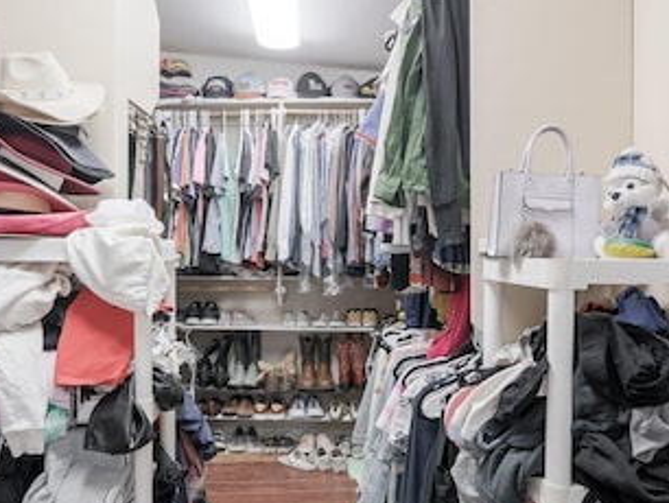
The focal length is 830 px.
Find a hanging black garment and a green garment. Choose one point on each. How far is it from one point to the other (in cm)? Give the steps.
Hanging black garment: pixel (449, 99), depth ≈ 220.9 cm
Green garment: pixel (405, 125), depth ≈ 231.1 cm
Offset in the image plane ≈ 11.8 cm
Depth offset = 231.1 - 220.9 = 10.2 cm
Distance = √(offset in the image plane² + depth offset²) = √(11.8² + 10.2²) = 15.6 cm
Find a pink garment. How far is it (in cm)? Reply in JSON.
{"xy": [3, 224], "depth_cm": 191.7}
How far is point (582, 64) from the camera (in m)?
2.04
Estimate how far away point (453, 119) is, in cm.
220.3
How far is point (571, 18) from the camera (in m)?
2.04
